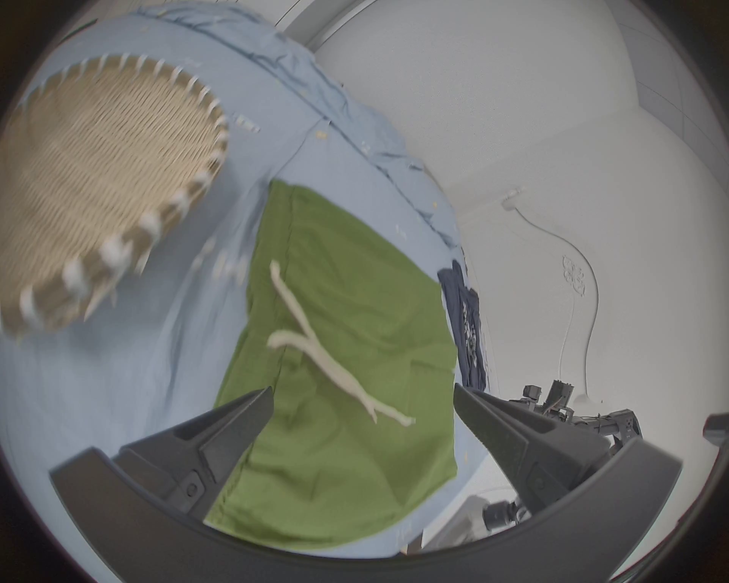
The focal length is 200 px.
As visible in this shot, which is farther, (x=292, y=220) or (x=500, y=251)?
(x=500, y=251)

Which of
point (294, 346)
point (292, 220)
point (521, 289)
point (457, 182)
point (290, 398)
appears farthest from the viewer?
point (457, 182)

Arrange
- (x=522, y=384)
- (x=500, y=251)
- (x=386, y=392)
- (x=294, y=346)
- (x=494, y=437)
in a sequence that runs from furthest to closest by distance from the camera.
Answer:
(x=500, y=251) > (x=522, y=384) > (x=386, y=392) > (x=294, y=346) > (x=494, y=437)

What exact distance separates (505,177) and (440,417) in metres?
1.71

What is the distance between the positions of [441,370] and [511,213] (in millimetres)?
1197

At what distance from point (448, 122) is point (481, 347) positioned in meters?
1.56

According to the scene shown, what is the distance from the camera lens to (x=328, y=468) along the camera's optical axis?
0.419ft

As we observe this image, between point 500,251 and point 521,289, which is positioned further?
point 500,251

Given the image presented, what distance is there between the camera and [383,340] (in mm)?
261

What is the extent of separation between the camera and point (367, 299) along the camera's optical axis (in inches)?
9.51

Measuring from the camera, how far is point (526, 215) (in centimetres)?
95.2

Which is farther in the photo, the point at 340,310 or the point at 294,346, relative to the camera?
the point at 340,310

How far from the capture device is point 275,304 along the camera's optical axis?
15.3 centimetres

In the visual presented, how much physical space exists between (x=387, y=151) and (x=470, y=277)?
2.846 feet

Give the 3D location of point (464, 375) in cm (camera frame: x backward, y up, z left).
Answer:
(-52.0, -25.0, -29.6)

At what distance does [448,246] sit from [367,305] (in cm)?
79.9

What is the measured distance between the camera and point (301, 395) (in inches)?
5.40

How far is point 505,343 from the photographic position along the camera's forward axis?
0.82 meters

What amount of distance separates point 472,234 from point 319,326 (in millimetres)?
1325

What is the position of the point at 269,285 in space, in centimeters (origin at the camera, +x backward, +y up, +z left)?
(-15.4, 0.5, 7.9)

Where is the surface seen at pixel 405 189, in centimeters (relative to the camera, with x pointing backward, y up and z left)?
(-62.0, 34.8, -13.9)

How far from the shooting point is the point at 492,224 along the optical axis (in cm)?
110.3

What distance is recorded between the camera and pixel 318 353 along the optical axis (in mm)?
172
